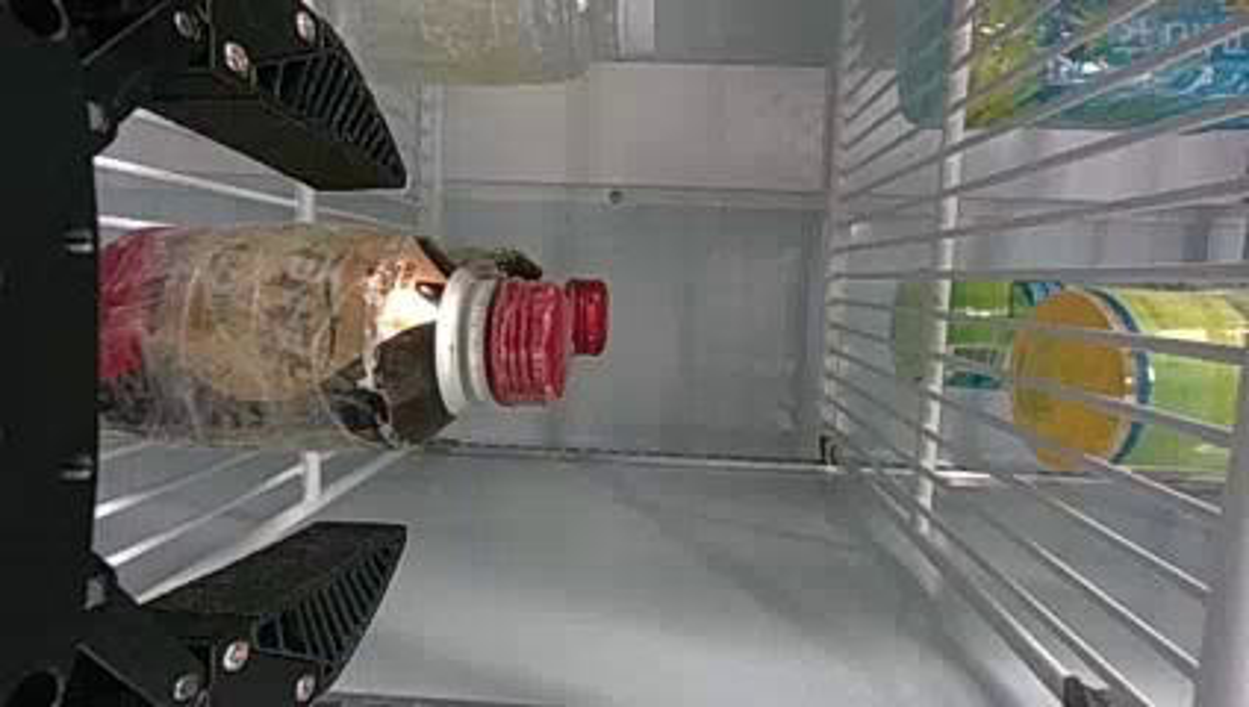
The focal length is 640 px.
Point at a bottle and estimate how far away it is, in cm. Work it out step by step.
Location: (301, 334)
Edge pixels: (354, 228), (354, 446)
Span in pixels = 446 - 228 = 218 px
Physical span ≈ 6.1 cm
Distance from the camera = focal length · physical span / span in pixels = 640 · 6.1 / 218 = 17.9 cm
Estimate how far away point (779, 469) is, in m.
0.425
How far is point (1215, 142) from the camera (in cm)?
42.4
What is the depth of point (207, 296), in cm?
16.6
